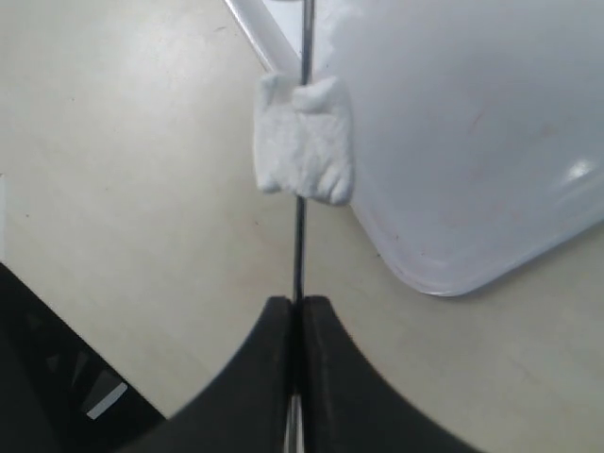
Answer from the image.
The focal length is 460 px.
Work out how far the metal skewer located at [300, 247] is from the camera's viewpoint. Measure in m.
0.271
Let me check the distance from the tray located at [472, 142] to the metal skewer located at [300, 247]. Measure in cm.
11.0
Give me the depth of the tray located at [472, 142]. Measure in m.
0.243
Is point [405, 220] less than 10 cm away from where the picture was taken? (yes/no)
no
